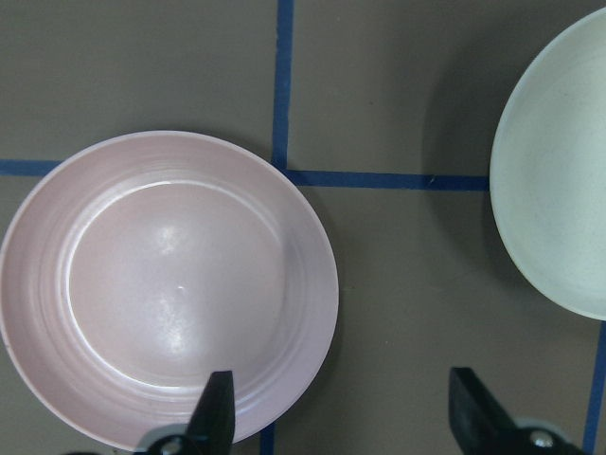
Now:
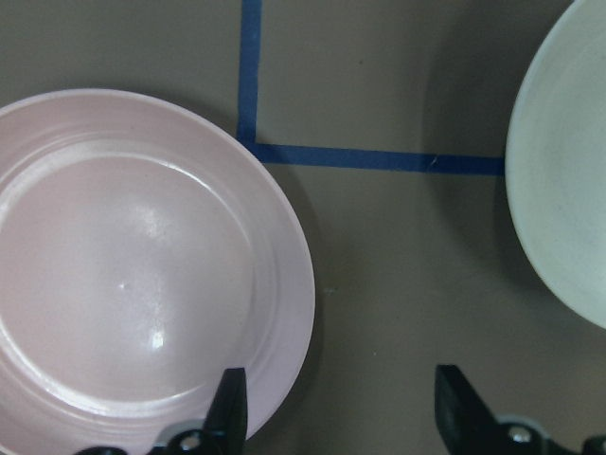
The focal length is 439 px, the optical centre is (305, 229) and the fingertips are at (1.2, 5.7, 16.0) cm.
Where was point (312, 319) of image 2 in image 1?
[336, 313]
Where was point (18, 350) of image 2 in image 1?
[89, 345]
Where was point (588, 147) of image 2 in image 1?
[557, 165]
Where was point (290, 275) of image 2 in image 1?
[317, 276]
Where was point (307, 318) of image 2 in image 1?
[331, 313]
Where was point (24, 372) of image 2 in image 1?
[92, 364]
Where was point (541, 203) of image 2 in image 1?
[520, 212]
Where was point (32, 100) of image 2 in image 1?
[108, 142]
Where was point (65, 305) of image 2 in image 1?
[128, 307]
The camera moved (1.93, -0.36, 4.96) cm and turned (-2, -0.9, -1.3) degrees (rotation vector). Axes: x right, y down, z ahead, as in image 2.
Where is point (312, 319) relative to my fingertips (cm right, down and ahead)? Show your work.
In image 1: (336, 313)
Lens distortion: small
Without the rotation = (336, 313) rotated by (2, 0.9, 1.3) degrees = (341, 298)
Disparity in x = 341 - 312 = 29 px
Pixels from centre = 341 - 305 = 36 px
Depth = (focal length × move right - pixels from centre × move ahead) / disparity = (439 × 1.93 - 36 × 4.96) / 29 = (847.27 - 178.56) / 29 = 668.71 / 29 = 23.1 cm
Right of the camera = (x - centre x) × depth / focal length = (312 - 305) × 23.1 / 439 = 0.4 cm
Down from the camera = (y - centre y) × depth / focal length = (319 - 229) × 23.1 / 439 = 4.7 cm
From the fingertips = (right, down, depth) - fingertips = (0.4, 4.7, 23.1) - (1.2, 5.7, 16.0) = (-0.8, -1.0, 7.1) cm
Would closing now pinch that exact spot? no
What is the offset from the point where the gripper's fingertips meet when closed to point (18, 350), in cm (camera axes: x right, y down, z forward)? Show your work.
In image 1: (89, 345)
Lens distortion: small
Without the rotation = (89, 345) rotated by (2, 0.9, 1.3) degrees = (97, 323)
Disparity in x = 97 - 18 = 79 px
Pixels from centre = 97 - 305 = -208 px
Depth = (focal length × move right - pixels from centre × move ahead) / disparity = (439 × 1.93 - (-208) × 4.96) / 79 = (847.27 - (-1031.68)) / 79 = 1878.95 / 79 = 23.8 cm
Right of the camera = (x - centre x) × depth / focal length = (18 - 305) × 23.8 / 439 = -15.6 cm
Down from the camera = (y - centre y) × depth / focal length = (350 - 229) × 23.8 / 439 = 6.6 cm
From the fingertips = (right, down, depth) - fingertips = (-15.6, 6.6, 23.8) - (1.2, 5.7, 16.0) = (-16.8, 0.9, 7.8) cm
Would closing now pinch that exact spot? no
